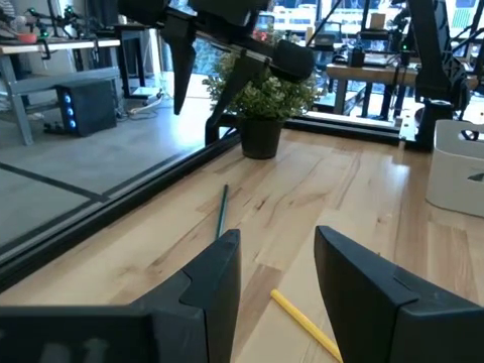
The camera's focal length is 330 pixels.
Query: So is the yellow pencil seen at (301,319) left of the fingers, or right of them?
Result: right
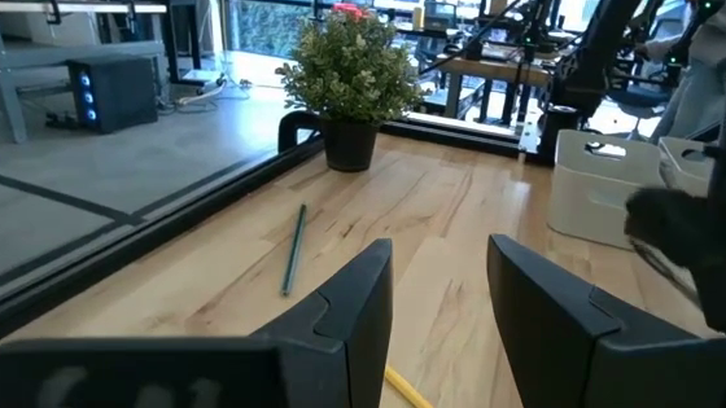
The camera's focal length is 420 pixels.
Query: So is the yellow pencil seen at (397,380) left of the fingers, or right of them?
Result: left
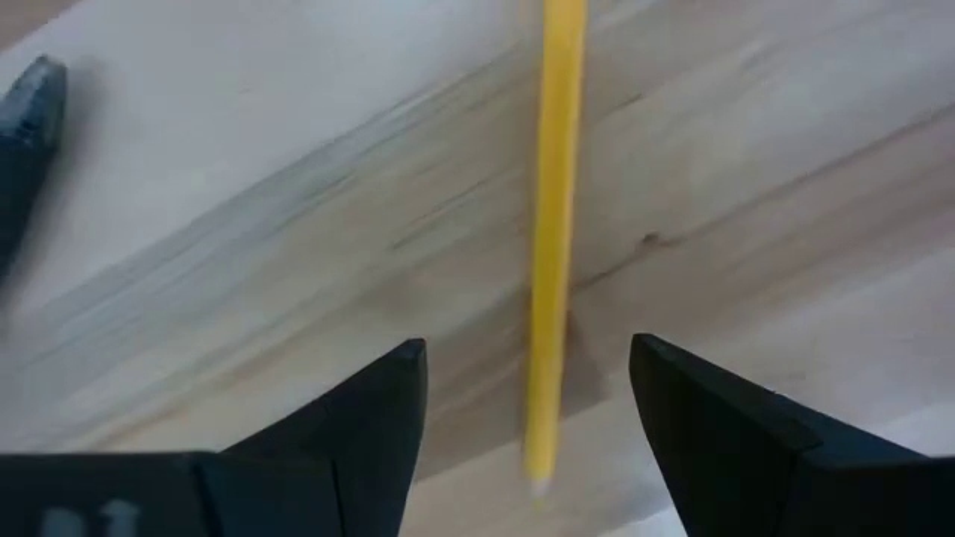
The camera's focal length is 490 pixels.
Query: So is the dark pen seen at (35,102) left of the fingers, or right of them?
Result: left
